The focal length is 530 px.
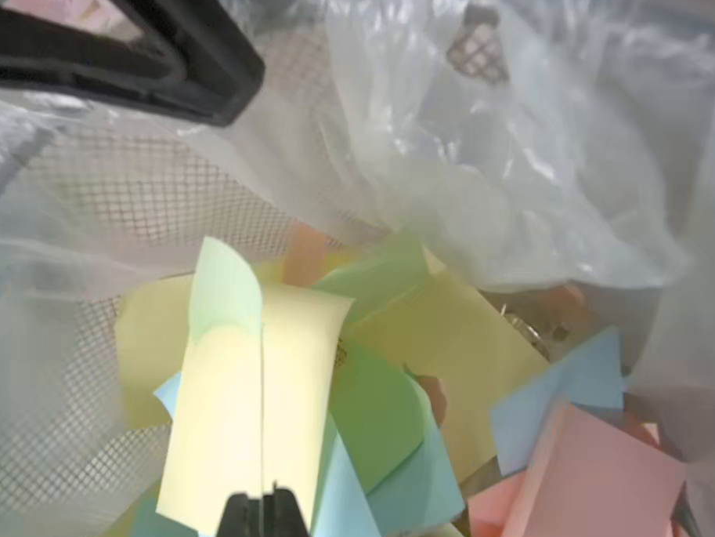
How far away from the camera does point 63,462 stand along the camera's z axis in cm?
17.2

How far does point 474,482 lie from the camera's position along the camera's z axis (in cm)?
18.5

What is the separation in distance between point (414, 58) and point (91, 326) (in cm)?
13.7

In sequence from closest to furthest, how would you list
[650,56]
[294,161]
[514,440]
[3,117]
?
[650,56] → [3,117] → [294,161] → [514,440]

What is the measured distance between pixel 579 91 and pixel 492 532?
0.456ft

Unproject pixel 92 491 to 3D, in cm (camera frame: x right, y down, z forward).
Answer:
(-9.5, 7.5, 18.1)

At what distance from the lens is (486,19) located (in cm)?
8.7

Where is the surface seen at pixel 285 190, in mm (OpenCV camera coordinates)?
(-23, -22, 157)

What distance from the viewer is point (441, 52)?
0.091m

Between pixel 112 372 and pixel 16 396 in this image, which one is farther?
pixel 112 372

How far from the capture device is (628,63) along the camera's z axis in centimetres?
8.1

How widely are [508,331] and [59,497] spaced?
6.42 inches

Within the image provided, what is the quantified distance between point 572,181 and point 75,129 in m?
0.104

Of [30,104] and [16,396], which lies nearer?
[30,104]

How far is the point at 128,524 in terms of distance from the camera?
0.570 ft

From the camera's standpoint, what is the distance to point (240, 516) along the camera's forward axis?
86 mm

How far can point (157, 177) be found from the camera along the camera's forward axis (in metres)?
0.137

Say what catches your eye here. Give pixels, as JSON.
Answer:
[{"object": "pale yellow sticky note", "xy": [243, 400]}]
